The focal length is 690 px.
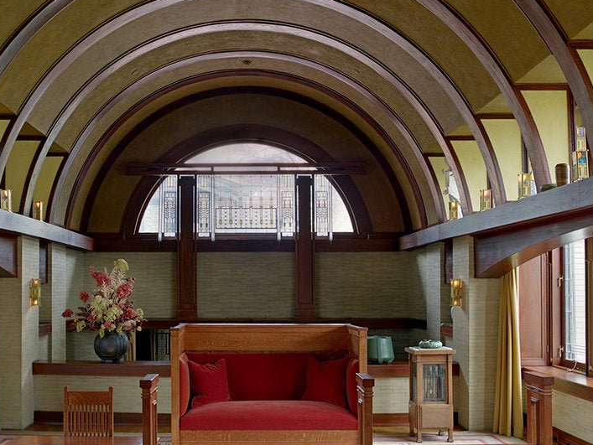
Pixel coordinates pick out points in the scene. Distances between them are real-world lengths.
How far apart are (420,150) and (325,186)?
9.96ft

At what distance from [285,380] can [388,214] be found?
5.44 m

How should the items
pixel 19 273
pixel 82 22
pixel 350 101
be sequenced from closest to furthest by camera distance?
pixel 82 22
pixel 19 273
pixel 350 101

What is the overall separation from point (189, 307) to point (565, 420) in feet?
22.6

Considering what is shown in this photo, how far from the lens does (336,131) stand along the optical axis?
520 inches

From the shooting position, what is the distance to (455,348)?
33.0 ft

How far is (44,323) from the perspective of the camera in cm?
1054

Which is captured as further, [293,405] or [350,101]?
[350,101]

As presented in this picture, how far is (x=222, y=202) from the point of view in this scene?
13.1m

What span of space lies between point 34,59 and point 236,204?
5.94m

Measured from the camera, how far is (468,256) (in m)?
9.52

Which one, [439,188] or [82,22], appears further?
[439,188]

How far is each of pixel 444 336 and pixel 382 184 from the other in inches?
138

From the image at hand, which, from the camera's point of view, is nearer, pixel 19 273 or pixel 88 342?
pixel 19 273

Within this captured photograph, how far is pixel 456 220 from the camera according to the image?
31.5ft

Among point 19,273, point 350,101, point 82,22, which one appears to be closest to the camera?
point 82,22

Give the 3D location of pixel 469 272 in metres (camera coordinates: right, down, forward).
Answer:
(2.38, 0.69, 9.50)

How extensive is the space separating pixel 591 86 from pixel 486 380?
15.9 ft

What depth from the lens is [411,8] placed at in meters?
7.72

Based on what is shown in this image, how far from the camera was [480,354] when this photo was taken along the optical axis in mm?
9434

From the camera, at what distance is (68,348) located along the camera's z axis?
1246 centimetres

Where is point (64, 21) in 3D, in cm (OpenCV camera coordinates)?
(-254, -220, 746)

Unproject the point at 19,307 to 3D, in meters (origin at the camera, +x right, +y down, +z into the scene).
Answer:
(-3.80, 1.16, 9.26)
